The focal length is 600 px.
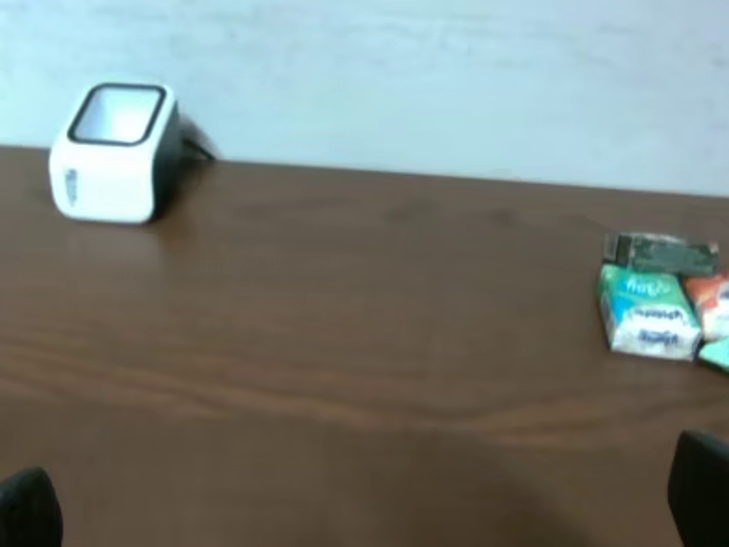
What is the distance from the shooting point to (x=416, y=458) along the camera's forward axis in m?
0.330

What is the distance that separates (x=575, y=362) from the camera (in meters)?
0.403

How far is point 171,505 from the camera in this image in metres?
0.296

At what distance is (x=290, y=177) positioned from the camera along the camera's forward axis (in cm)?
61.0

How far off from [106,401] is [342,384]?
5.54 inches

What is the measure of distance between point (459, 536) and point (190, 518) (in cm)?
13.2

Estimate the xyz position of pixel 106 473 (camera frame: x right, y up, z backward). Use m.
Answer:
(-0.135, -0.105, -0.308)

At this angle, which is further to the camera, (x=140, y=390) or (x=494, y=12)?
(x=494, y=12)

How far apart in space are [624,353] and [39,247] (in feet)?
1.485

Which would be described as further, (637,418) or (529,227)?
(529,227)

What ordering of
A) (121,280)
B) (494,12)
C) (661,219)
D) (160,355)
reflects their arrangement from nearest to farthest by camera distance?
(160,355) → (121,280) → (494,12) → (661,219)

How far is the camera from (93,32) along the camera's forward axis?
566mm

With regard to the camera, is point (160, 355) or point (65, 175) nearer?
point (160, 355)

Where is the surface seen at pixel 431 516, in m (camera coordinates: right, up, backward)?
(0.033, -0.122, -0.301)

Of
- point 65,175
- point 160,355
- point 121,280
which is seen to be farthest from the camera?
point 65,175

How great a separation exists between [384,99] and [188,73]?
0.193m

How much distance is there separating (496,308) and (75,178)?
0.356 m

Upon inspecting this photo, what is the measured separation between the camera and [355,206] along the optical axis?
56.8 cm

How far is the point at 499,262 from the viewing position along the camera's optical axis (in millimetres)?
501

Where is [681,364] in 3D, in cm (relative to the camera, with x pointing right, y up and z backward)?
(21.2, -6.1, -40.8)

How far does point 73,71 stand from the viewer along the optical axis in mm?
587

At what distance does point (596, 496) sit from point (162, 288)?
1.047 ft

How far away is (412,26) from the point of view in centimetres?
54.9
